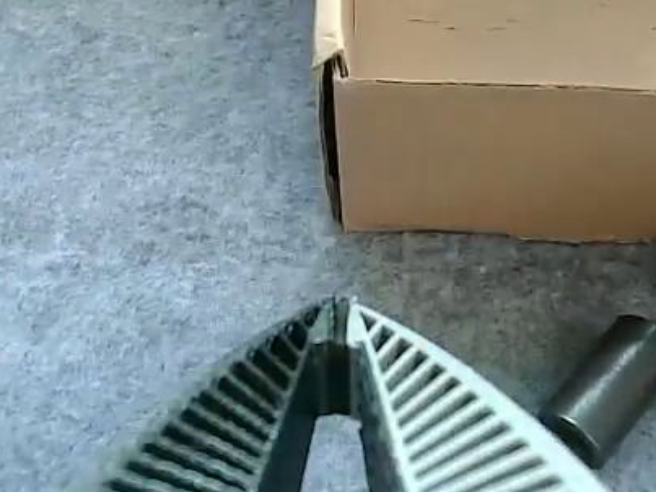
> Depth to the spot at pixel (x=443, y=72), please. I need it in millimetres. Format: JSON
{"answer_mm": 247}
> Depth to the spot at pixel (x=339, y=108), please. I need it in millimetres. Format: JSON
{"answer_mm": 165}
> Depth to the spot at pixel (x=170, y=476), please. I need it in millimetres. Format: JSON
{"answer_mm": 90}
